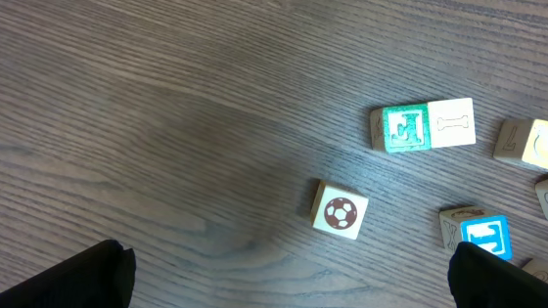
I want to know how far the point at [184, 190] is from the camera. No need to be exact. 24 cm
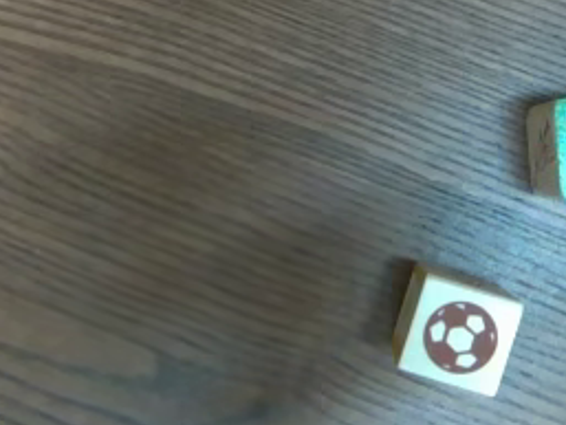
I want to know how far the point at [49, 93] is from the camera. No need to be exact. 25 cm
